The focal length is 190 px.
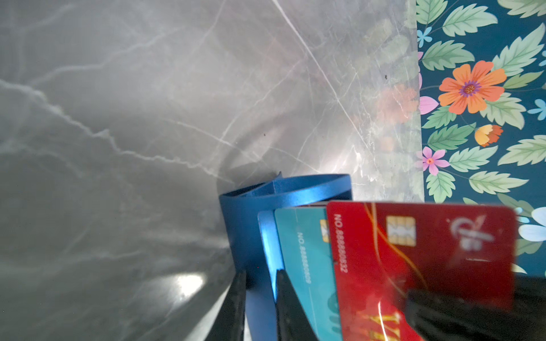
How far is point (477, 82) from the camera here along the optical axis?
1.190 ft

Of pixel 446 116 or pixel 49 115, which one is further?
pixel 446 116

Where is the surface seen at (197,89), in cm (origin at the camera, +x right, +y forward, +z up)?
(-3.0, 8.6, 3.5)

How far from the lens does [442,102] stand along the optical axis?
15.83 inches

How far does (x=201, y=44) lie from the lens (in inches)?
3.43

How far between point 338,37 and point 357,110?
6.4 centimetres

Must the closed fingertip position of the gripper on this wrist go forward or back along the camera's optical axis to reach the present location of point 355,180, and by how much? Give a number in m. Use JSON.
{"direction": "forward", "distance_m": 0.092}

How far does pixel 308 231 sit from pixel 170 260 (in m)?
0.060

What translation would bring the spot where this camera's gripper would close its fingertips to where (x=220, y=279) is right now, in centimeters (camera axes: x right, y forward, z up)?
(-2.0, 0.0, 0.1)

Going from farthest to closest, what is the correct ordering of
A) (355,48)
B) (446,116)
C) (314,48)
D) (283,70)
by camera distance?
(446,116)
(355,48)
(314,48)
(283,70)

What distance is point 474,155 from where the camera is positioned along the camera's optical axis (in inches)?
15.36

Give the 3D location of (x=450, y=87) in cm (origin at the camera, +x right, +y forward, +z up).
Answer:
(38.3, 38.9, 16.2)

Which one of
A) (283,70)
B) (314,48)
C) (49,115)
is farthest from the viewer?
(314,48)

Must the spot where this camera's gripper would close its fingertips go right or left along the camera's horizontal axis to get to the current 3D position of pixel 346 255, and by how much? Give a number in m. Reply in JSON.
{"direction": "right", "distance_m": 0.035}

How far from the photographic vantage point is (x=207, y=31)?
89 millimetres

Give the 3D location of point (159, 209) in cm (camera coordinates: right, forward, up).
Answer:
(-4.2, 7.7, -1.4)

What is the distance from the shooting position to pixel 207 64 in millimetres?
89

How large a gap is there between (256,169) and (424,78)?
50.3 centimetres

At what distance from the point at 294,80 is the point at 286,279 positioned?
11.1cm

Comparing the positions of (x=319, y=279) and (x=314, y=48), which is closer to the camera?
(x=319, y=279)

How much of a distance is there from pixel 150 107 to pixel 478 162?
22.71 inches

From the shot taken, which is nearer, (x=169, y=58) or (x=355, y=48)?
(x=169, y=58)

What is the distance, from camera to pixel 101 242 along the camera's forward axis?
0.215ft

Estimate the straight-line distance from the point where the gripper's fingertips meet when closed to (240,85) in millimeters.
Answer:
94

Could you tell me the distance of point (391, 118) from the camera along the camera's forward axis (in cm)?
25.4

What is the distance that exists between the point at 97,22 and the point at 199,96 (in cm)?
3.8

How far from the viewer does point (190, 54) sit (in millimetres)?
84
